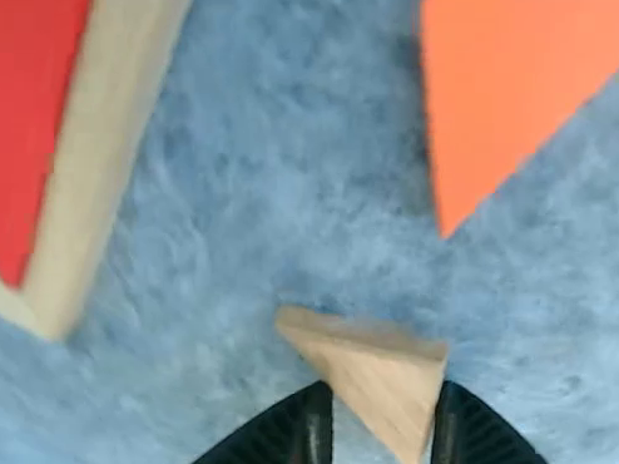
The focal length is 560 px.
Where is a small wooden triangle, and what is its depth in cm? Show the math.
Location: (372, 375)
Opposite edges: (340, 398), (411, 333)
Span in pixels = √((411 - 340)² + (398 - 333)²) = 96 px
Physical span ≈ 2.1 cm
Distance = focal length × physical span / span in pixels = 560 × 2.1 / 96 = 12.2 cm
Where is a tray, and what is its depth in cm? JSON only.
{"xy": [97, 182], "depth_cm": 9.6}
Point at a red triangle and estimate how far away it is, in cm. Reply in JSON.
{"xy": [11, 107], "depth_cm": 9.0}
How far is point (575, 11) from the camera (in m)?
0.071
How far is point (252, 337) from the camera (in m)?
0.122
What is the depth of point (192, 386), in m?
0.132
